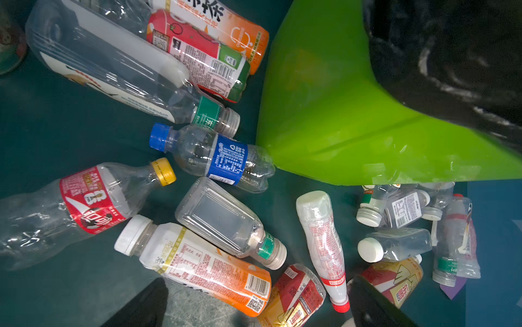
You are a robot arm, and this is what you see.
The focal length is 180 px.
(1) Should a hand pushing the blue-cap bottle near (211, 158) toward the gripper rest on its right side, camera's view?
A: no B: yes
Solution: A
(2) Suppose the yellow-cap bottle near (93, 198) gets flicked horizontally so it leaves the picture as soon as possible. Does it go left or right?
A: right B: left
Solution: B
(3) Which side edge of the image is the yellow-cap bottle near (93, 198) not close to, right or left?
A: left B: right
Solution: B
